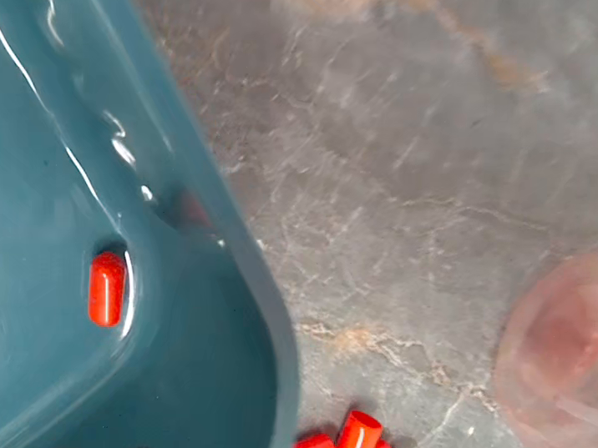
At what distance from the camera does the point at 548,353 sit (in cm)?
27.5

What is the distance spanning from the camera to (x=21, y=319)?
0.151 m

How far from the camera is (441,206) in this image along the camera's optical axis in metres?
0.227

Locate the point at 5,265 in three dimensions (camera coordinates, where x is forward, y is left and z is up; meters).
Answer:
(0.144, 0.081, -0.012)

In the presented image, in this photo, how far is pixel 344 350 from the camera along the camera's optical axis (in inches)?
8.85

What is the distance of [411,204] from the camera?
219mm

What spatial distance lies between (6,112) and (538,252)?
0.675 ft

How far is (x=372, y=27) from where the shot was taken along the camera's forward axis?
18.9 cm

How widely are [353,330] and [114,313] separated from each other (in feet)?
0.307

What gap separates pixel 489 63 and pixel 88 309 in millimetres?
153

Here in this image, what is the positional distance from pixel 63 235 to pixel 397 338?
0.134 metres

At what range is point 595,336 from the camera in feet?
0.933

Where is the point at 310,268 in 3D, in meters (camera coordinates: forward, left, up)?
(0.205, -0.001, -0.014)

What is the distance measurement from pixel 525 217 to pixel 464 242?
0.027 meters

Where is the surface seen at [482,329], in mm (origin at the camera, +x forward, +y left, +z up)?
(257, -64, -37)

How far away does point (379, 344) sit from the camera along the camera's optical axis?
23.3cm

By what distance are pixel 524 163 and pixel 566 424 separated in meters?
0.120

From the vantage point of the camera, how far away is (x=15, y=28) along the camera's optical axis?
0.126 meters
